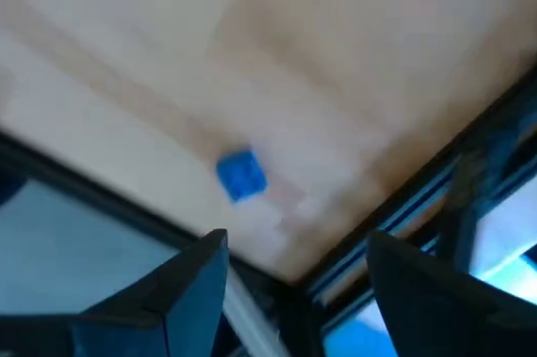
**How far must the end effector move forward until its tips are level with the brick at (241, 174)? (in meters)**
approx. 0.169m

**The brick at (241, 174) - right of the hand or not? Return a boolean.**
false

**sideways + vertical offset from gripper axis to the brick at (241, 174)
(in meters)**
0.033m to the left, 0.035m down

